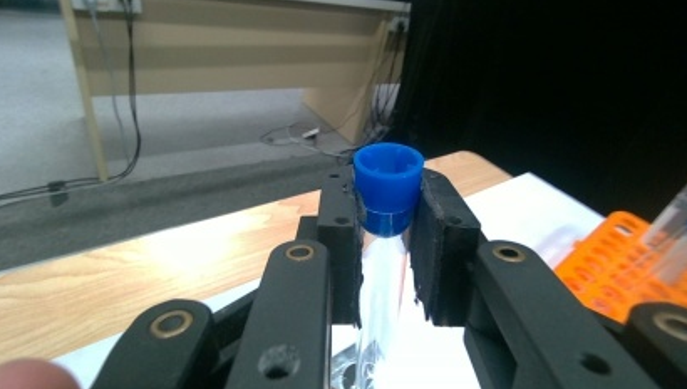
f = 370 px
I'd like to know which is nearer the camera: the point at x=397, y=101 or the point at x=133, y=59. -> point at x=133, y=59
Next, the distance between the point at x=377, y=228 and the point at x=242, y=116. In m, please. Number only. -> 2.01
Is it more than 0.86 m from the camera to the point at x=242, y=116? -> Yes
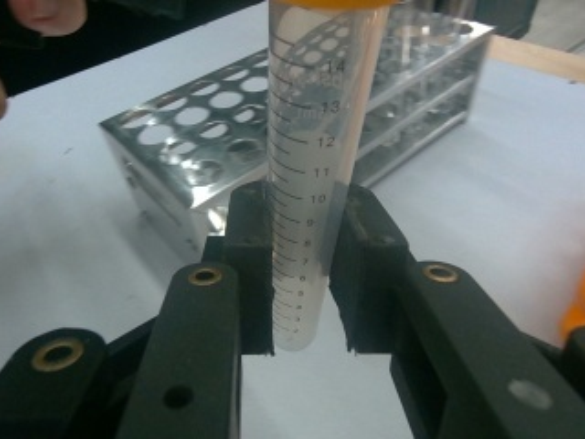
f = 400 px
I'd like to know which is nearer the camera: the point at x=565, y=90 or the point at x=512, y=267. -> point at x=512, y=267
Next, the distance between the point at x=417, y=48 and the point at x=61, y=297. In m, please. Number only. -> 0.27
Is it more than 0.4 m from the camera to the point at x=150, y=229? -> No
